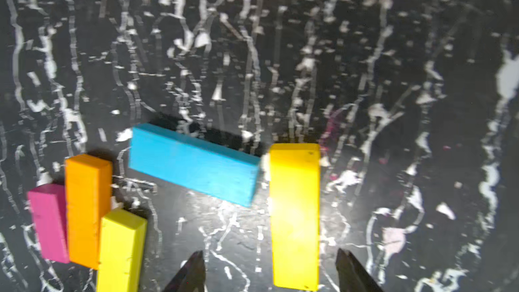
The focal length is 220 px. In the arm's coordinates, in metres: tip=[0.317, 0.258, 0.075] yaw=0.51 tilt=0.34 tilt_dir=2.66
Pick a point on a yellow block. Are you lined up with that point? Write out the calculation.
Yellow block: pixel (294, 185)
Where the gripper would land: (288, 209)
Offset right in the picture: about 0.003 m
Offset up in the picture: about 0.016 m
Picture right, in the arm's axes = (cos(yaw), sin(yaw)) = (cos(0.51), sin(0.51)) = (0.873, 0.488)
Picture up, in the arm's axes = (-sin(yaw), cos(yaw)) = (-0.488, 0.873)
Move = offset right * picture right + offset up * picture up = 0.003 * (0.873, 0.488) + 0.016 * (-0.488, 0.873) = (-0.005, 0.015) m
Goal = tip + move = (0.317, 0.258) + (-0.005, 0.015) = (0.312, 0.273) m
Length of the move = sqrt((-0.005)^2 + 0.015^2) = 0.016 m
Lined up (within 0.02 m)? 0.016 < 0.02, so yes
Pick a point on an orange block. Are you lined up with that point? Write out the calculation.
Orange block: pixel (89, 171)
Where the gripper would land: (288, 209)
Offset right in the picture: about -0.149 m
Offset up in the picture: about 0.011 m
Picture right, in the arm's axes = (cos(yaw), sin(yaw)) = (cos(0.51), sin(0.51)) = (0.873, 0.488)
Picture up, in the arm's axes = (-sin(yaw), cos(yaw)) = (-0.488, 0.873)
Move = offset right * picture right + offset up * picture up = -0.149 * (0.873, 0.488) + 0.011 * (-0.488, 0.873) = (-0.135, -0.063) m
Goal = tip + move = (0.317, 0.258) + (-0.135, -0.063) = (0.182, 0.195) m
Length of the move = sqrt((-0.135)^2 + (-0.063)^2) = 0.149 m
Lined up (within 0.02 m)? 0.149 >= 0.02, so no
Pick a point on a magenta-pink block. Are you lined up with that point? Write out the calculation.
Magenta-pink block: pixel (47, 197)
Where the gripper would land: (288, 209)
Offset right in the picture: about -0.196 m
Offset up in the picture: about -0.013 m (measured parallel to the ground, though from here the point appears above the landing spot)
Picture right, in the arm's axes = (cos(yaw), sin(yaw)) = (cos(0.51), sin(0.51)) = (0.873, 0.488)
Picture up, in the arm's axes = (-sin(yaw), cos(yaw)) = (-0.488, 0.873)
Move = offset right * picture right + offset up * picture up = -0.196 * (0.873, 0.488) + (-0.013) * (-0.488, 0.873) = (-0.165, -0.107) m
Goal = tip + move = (0.317, 0.258) + (-0.165, -0.107) = (0.152, 0.151) m
Length of the move = sqrt((-0.165)^2 + (-0.107)^2) = 0.197 m
Lined up (within 0.02 m)? 0.197 >= 0.02, so no
